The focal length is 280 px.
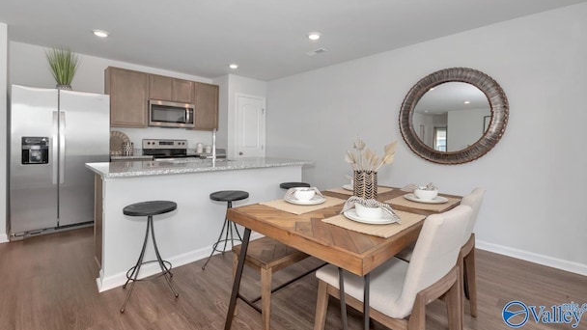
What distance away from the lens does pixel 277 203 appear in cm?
179

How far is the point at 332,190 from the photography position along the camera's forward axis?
2322 mm

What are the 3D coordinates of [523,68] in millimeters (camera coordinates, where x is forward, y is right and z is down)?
(2736, 2274, -949)

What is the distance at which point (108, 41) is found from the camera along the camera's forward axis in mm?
3474

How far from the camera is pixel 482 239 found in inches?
121

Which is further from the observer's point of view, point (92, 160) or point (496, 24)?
point (92, 160)

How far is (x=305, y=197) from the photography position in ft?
5.79

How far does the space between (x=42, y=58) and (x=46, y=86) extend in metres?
0.37

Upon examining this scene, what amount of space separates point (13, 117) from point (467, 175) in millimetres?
5119

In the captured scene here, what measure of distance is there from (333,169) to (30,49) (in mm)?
4531

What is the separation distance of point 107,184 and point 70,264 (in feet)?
3.50

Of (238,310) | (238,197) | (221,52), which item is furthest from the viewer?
(221,52)

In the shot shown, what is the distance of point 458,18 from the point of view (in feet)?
9.02

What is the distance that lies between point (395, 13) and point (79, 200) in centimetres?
431

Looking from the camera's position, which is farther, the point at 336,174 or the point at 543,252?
the point at 336,174

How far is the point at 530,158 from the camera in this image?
107 inches

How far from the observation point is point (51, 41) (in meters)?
3.51

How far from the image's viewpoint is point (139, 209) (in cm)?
203

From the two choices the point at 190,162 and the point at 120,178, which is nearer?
the point at 120,178

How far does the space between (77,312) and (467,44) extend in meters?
4.26

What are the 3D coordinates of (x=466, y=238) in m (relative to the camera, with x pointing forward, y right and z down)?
(1.66, 1.03, 0.44)

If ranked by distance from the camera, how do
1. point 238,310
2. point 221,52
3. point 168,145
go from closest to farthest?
point 238,310, point 221,52, point 168,145

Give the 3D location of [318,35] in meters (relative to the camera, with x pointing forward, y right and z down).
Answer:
(3.18, 0.28, -1.49)
